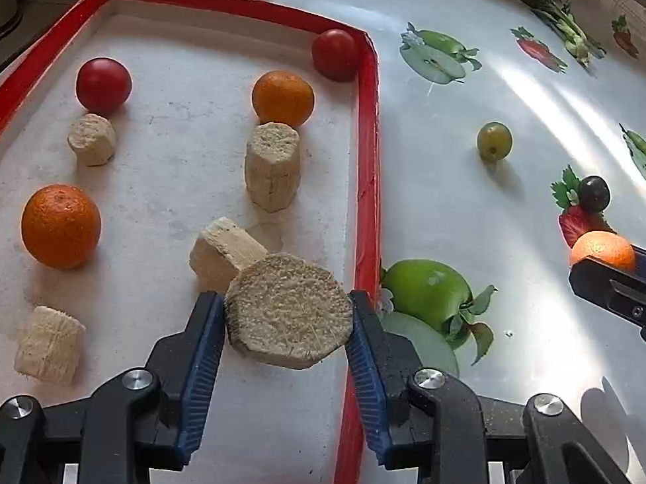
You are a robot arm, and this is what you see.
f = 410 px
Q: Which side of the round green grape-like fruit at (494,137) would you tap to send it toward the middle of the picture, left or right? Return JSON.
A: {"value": "right"}
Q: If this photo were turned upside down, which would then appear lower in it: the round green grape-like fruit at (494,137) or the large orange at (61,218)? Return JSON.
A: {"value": "the round green grape-like fruit"}
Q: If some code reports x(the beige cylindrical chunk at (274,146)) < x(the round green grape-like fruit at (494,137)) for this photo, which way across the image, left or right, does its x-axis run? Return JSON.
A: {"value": "right"}
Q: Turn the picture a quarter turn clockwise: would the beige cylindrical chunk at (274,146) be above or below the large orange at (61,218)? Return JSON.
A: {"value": "below"}
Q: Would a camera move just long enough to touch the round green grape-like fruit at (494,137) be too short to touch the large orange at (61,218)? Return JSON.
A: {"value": "no"}
